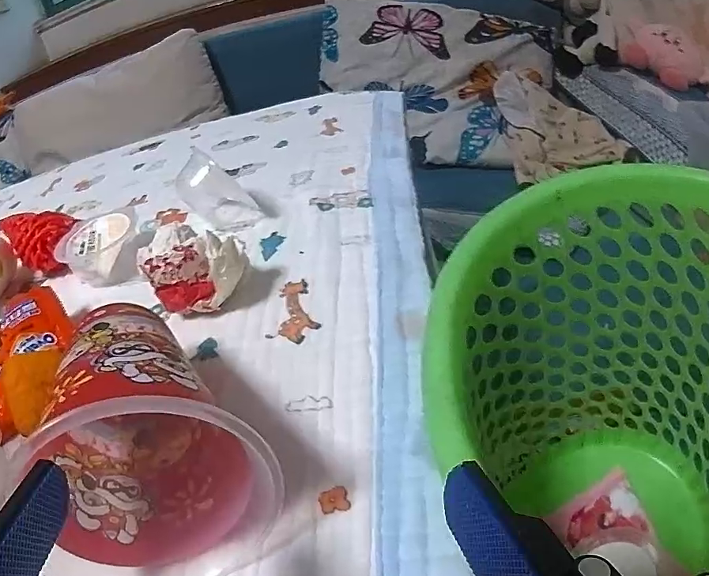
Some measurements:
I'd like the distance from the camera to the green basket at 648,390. Approx. 13.2 inches.
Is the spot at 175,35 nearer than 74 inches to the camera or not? Yes.
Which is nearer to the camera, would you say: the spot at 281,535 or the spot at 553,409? The spot at 281,535.
